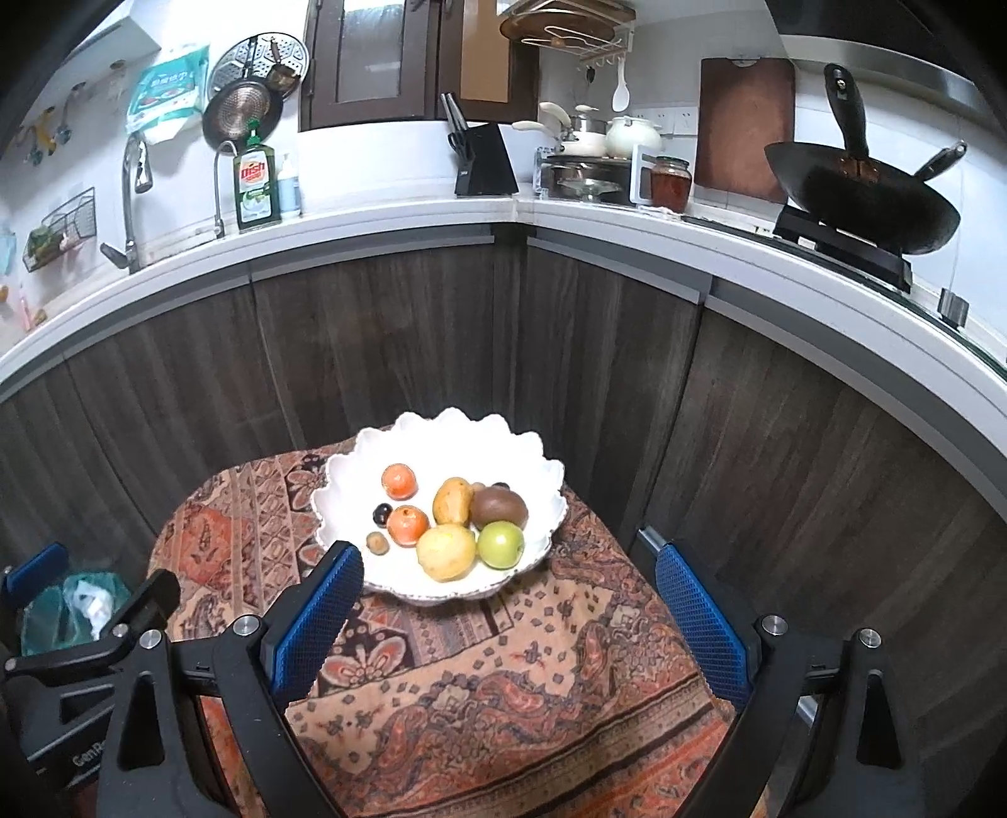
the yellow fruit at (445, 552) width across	2.4 in.
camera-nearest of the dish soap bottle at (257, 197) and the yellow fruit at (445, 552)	The yellow fruit.
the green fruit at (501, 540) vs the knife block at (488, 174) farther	The knife block.
